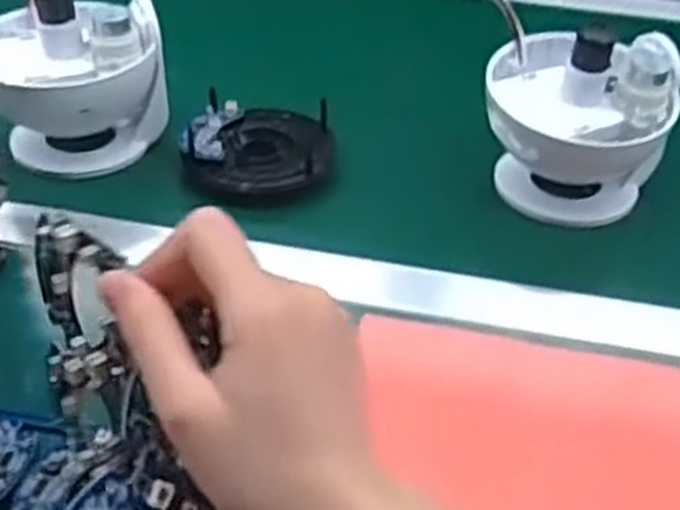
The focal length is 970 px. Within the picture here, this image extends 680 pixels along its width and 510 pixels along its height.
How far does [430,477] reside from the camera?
19.80 inches

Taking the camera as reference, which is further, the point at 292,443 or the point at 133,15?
the point at 133,15

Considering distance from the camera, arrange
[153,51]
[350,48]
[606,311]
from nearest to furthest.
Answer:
[606,311]
[153,51]
[350,48]

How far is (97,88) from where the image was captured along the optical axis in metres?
0.611

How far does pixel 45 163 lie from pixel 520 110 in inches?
12.62

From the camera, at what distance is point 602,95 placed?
61.3 cm

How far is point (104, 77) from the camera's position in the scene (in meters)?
0.615

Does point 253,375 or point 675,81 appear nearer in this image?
point 253,375

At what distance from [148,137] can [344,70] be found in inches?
14.57

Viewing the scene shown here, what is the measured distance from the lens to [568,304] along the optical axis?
0.580m

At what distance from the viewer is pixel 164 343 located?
32.5cm

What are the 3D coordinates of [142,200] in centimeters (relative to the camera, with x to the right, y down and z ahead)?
(-13.8, -3.8, 68.1)

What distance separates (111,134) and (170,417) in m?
0.409

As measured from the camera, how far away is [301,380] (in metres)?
0.317

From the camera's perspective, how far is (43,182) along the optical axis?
0.666 meters

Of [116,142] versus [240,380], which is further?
[116,142]

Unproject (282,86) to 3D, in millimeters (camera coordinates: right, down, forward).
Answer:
(-62, -182, 1055)

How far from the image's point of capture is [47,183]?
0.666 metres

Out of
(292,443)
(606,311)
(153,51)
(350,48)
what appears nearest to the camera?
(292,443)

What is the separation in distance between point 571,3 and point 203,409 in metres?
0.668

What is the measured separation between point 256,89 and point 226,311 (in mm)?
753

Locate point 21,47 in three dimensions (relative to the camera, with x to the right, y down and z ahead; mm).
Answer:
(-204, -133, 630)

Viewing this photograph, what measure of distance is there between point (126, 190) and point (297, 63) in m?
0.401
